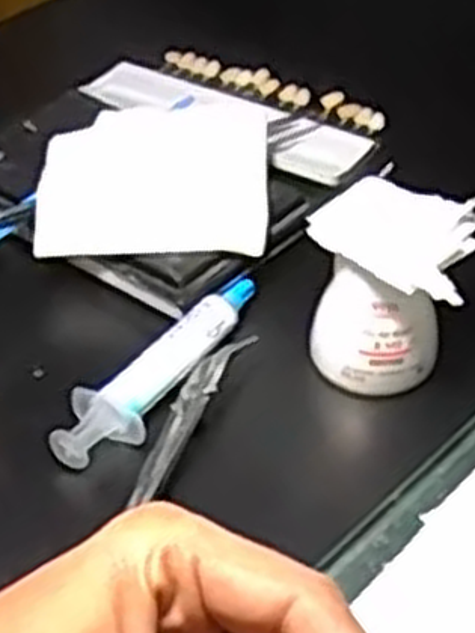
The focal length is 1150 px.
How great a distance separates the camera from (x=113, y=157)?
1.752 ft

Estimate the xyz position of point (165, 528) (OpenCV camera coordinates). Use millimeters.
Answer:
(-17, 49, 267)

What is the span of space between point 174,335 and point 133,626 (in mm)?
210

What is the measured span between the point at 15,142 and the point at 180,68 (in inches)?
5.03

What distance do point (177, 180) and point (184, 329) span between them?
3.83 inches

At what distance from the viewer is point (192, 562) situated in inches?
10.26

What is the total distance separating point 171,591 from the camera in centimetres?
25.9

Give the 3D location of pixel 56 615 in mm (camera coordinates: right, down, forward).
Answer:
(-40, 66, 255)

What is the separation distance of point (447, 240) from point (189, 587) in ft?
0.671

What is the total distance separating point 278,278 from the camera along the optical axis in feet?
1.621

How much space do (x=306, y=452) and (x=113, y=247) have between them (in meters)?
0.119

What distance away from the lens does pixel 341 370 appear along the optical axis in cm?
44.8

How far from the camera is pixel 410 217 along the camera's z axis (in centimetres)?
42.7

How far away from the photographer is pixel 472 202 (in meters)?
0.429

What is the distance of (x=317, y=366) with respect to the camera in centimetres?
45.2

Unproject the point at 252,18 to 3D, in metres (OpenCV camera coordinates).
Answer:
(0.012, -0.204, 0.815)

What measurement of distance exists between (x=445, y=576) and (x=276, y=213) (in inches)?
8.05

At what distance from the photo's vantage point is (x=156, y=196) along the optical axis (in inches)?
20.59
